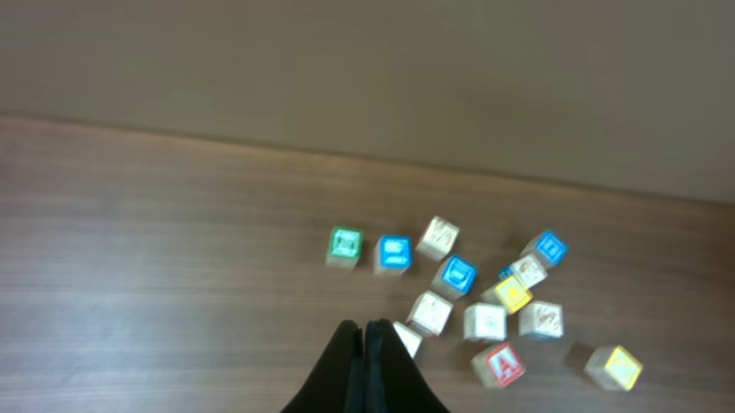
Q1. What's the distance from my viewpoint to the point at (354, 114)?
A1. 38.2 cm.

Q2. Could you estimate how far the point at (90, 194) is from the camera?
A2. 38.7 cm.

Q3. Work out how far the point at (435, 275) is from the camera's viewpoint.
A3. 40.3 cm.

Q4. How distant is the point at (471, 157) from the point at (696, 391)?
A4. 34.9 cm.

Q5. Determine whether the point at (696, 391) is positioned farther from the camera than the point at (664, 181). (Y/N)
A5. N.

